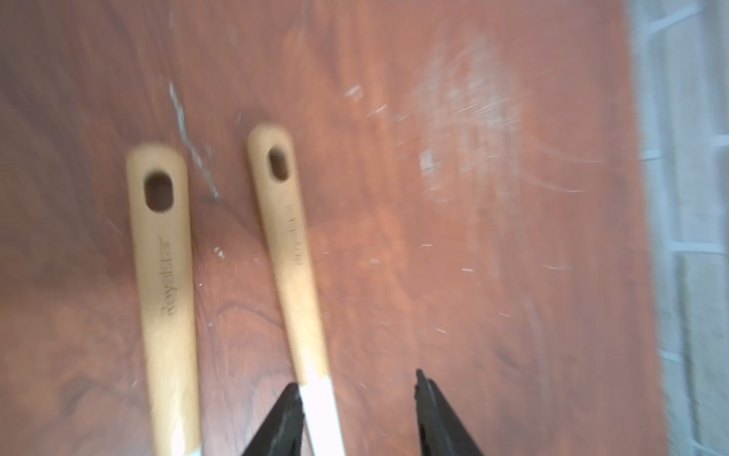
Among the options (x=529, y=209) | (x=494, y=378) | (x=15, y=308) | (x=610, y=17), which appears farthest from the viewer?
(x=610, y=17)

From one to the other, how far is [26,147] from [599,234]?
0.458 metres

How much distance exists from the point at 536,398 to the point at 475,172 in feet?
0.655

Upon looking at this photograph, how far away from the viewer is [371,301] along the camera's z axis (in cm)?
19.5

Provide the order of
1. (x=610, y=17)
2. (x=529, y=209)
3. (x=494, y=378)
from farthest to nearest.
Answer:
(x=610, y=17) > (x=529, y=209) > (x=494, y=378)

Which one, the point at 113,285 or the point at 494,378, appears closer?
the point at 113,285

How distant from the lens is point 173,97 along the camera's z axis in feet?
0.478

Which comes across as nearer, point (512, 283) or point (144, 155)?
point (144, 155)

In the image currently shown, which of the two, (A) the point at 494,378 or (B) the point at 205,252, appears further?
(A) the point at 494,378

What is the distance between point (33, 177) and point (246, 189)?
3.24 inches

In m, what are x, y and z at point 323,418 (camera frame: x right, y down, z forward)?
(-0.023, 0.101, 0.171)

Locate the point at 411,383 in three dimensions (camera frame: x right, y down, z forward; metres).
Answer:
(0.032, 0.100, 0.207)

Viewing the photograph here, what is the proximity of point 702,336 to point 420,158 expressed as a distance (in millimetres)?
461

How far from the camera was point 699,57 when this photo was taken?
346 mm

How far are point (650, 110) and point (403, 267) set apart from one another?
1.406 ft

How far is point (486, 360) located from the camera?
24.3cm

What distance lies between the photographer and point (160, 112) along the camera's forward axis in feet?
0.469

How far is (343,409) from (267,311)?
0.247 feet

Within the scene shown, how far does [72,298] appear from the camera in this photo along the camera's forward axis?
12.7 centimetres

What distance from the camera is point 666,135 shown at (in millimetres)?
381

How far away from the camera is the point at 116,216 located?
134 millimetres

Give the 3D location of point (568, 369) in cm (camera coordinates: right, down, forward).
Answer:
(20.3, 13.2, 29.9)

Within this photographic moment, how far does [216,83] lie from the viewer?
0.155 m
